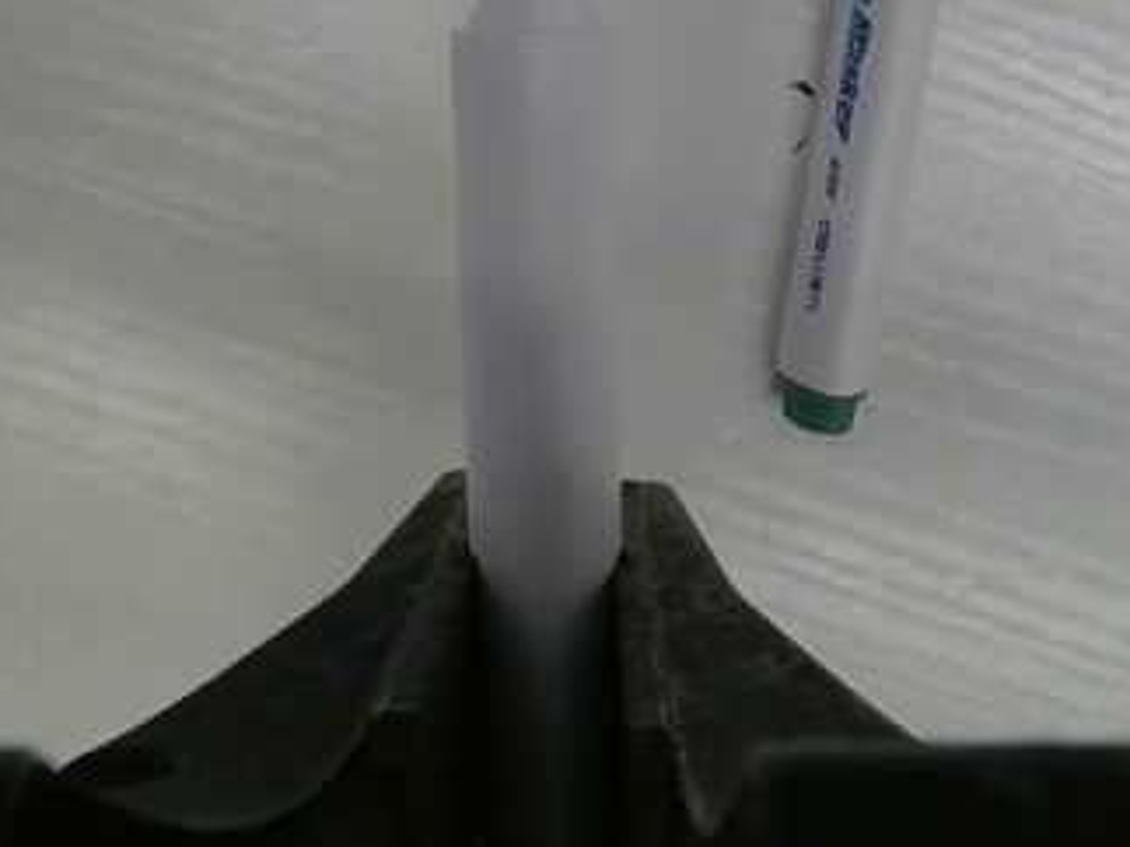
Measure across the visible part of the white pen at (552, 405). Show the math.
Physical size ≈ 1.2 cm
Edges: (466, 408), (617, 403)
Apparent size = √((617 − 466)² + (408 − 403)²) = 151 px
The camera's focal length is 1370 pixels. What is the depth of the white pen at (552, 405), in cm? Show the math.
Depth = focal length × physical size ÷ apparent size = 1370 × 1.2 ÷ 151 = 10.9 cm
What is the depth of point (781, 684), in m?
0.088
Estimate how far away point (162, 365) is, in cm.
18.5
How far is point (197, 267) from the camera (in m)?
0.181
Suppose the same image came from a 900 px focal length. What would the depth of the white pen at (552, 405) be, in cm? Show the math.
Depth = focal length × physical size ÷ apparent size = 900 × 1.2 ÷ 151 = 7.2 cm
